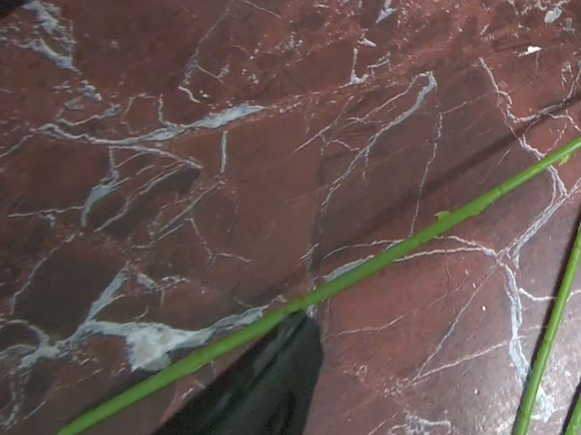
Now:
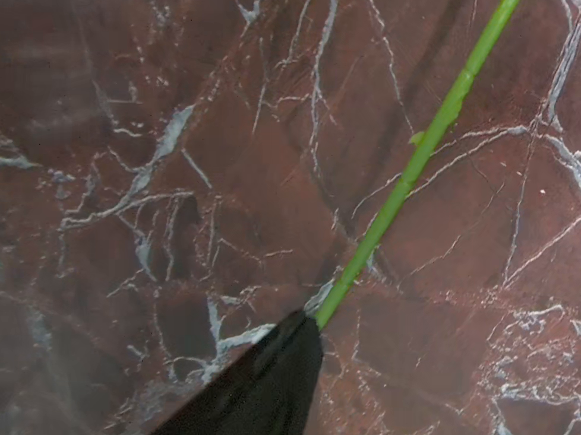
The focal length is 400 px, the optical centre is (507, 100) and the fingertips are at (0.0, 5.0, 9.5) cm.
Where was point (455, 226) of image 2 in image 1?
[405, 306]
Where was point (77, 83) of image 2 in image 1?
[183, 41]
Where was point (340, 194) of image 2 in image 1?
[329, 233]
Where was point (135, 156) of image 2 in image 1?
[177, 114]
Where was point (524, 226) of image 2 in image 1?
[456, 331]
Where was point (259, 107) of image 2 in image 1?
[315, 136]
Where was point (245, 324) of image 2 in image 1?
[137, 313]
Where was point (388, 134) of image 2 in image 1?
[397, 207]
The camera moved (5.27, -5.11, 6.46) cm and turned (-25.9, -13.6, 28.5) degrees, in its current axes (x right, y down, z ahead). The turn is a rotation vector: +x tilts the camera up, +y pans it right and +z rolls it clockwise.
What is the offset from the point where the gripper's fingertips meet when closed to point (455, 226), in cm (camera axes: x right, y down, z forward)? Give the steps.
Same point in image 1: (405, 306)
Lens distortion: small
With the camera's turn undone = (405, 306) rotated by (25.9, 13.6, -28.5) degrees = (561, 112)
Parallax in y = 112 − 226 = -114 px
Pixels from centre = 112 − 100 = 12 px
Depth = (focal length × move down − pixels from centre × move ahead) / parallax = (400 × (-5.11) − 12 × 6.46) / (-114) = (-2044 − 77.52) / (-114) = -2121.52 / (-114) = 18.6 cm
Right of the camera ≈ -2.4 cm
Down from the camera ≈ 5.5 cm
Offset = (right, down, depth) − fingertips = (-2.4, 5.5, 18.6) − (0.0, 5.0, 9.5) = (-2.4, 0.5, 9.1) cm
Is that point where the fingertips would close? no
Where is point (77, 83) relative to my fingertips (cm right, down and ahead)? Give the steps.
Same point in image 1: (183, 41)
Lens distortion: small
With the camera's turn undone = (183, 41) rotated by (25.9, 13.6, -28.5) degrees = (265, 5)
Parallax in x = 265 − 77 = 188 px
Pixels from centre = 265 − 507 = -242 px
Depth = (focal length × move right − pixels from centre × move ahead) / parallax = (400 × 5.27 − (-242) × 6.46) / 188 = (2108 − (-1563.32)) / 188 = 3671.32 / 188 = 19.5 cm
Right of the camera = (x − centre x) × depth / focal length = (77 − 507) × 19.5 / 400 = -21.0 cm
Down from the camera = (y − centre y) × depth / focal length = (83 − 100) × 19.5 / 400 = -0.8 cm
Offset = (right, down, depth) − fingertips = (-21.0, -0.8, 19.5) − (0.0, 5.0, 9.5) = (-21.0, -5.8, 10.0) cm
Is that point where the fingertips would close? no
